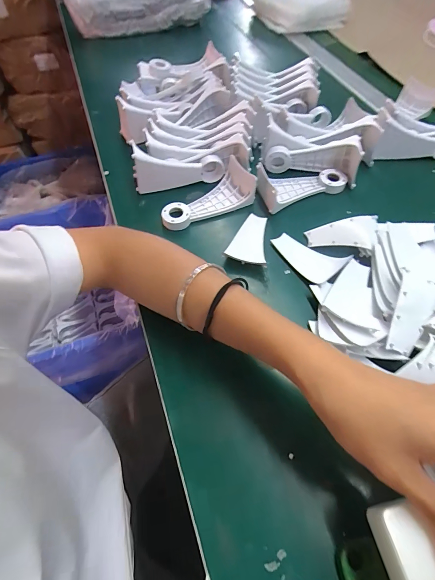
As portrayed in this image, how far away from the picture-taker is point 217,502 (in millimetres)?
241

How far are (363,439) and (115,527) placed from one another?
1.217 ft

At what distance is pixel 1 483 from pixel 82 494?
15.5cm

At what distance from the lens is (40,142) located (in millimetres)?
1465

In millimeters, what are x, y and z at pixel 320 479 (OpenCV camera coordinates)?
(78, 143, 247)

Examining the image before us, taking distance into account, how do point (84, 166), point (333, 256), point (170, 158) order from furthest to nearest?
point (84, 166) → point (170, 158) → point (333, 256)

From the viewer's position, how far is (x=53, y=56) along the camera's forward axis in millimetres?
1272

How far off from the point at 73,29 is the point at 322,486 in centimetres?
94.9

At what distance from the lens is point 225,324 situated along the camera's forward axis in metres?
0.237

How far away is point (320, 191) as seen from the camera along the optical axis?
40.9 centimetres

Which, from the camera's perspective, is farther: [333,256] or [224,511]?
[333,256]

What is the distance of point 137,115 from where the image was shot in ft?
1.439

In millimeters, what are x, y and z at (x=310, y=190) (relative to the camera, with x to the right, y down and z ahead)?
(121, -130, 410)

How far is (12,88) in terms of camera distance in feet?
4.345

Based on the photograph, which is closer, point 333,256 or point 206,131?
point 333,256

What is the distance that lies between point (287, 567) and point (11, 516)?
19.8cm

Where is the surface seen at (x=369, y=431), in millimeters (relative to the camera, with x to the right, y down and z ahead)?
(87, 81, 185)

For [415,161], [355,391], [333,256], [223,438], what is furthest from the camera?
[415,161]

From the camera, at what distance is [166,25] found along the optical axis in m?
0.662

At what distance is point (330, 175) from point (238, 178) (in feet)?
0.397

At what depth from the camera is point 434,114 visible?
1.621 ft

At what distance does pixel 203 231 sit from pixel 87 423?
0.871 feet

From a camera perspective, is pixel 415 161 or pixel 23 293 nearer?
pixel 23 293
